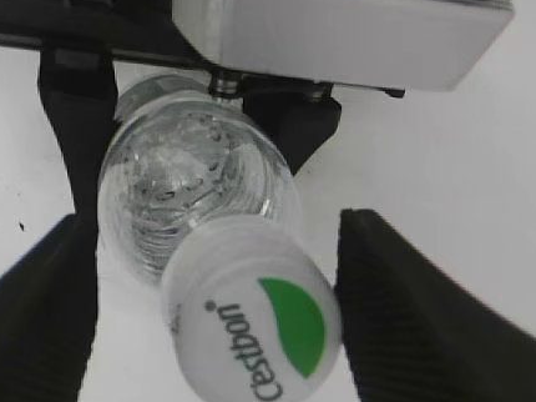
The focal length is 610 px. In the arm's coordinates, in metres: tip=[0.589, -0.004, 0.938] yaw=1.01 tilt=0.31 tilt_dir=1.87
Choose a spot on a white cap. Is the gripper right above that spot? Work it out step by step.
White cap: pixel (254, 333)
Where the gripper would land: (220, 259)
Offset right in the picture ≈ 0.002 m
Offset up in the picture ≈ -0.007 m
Picture right, in the arm's axes = (cos(yaw), sin(yaw)) = (cos(1.01), sin(1.01)) = (0.532, 0.847)
Picture up, in the arm's axes = (-sin(yaw), cos(yaw)) = (-0.847, 0.532)
Move = offset right * picture right + offset up * picture up = 0.002 * (0.532, 0.847) + (-0.007) * (-0.847, 0.532) = (0.007, -0.002) m
New position = tip + move = (0.589, -0.004) + (0.007, -0.002) = (0.596, -0.006) m
Distance to move = sqrt(0.007^2 + (-0.002)^2) = 0.007 m
Lined up (within 0.02 m)? 0.007 < 0.02, so yes
